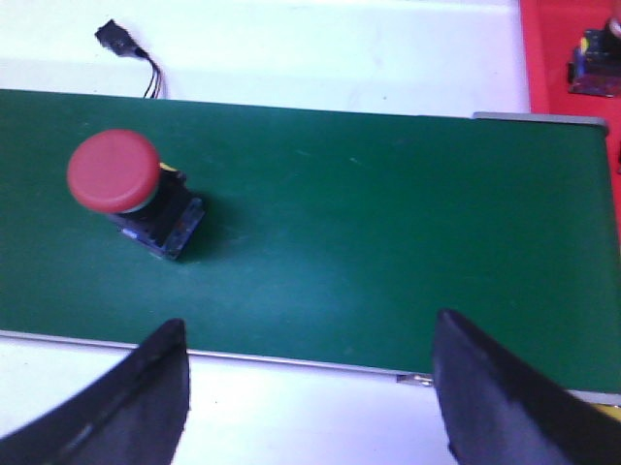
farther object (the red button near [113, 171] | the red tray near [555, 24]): the red tray
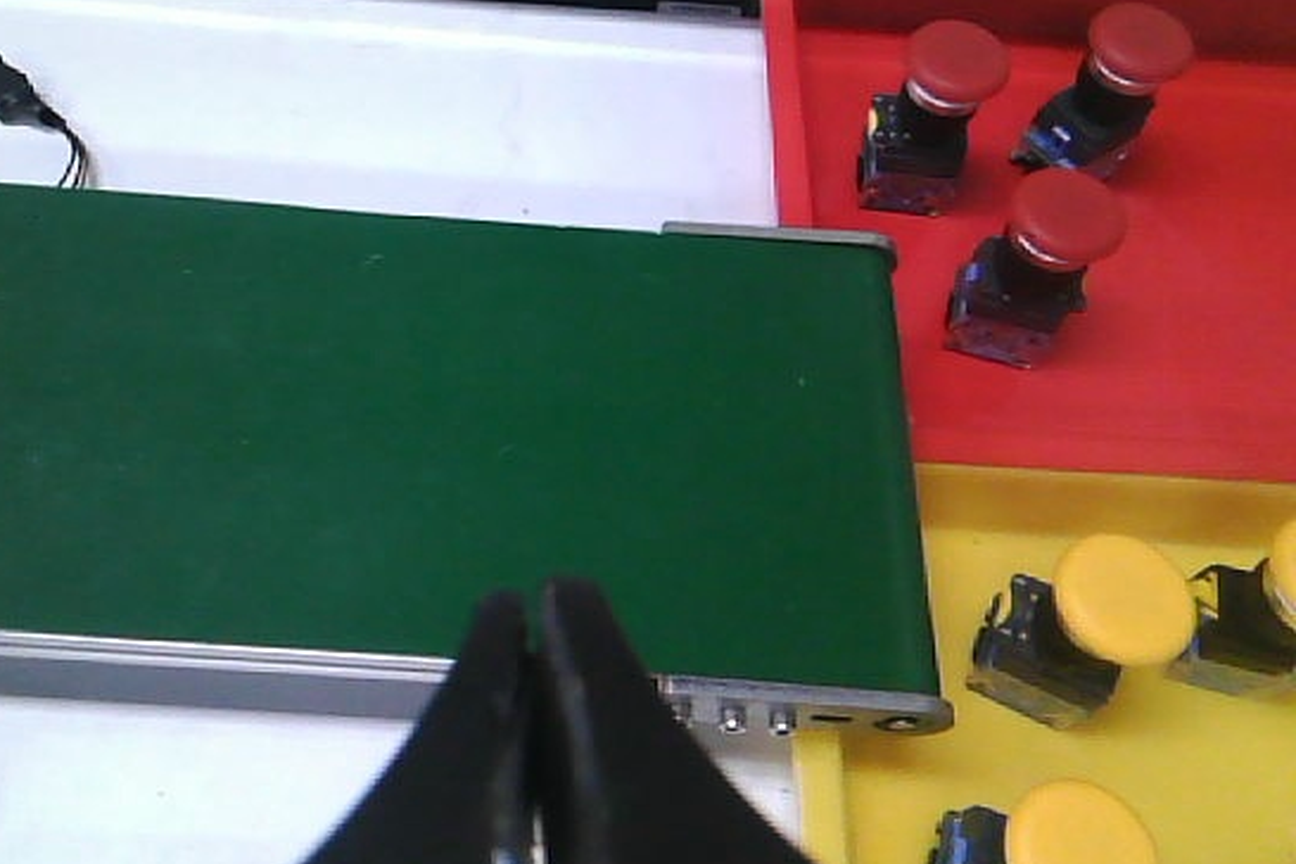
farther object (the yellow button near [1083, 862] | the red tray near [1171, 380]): the red tray
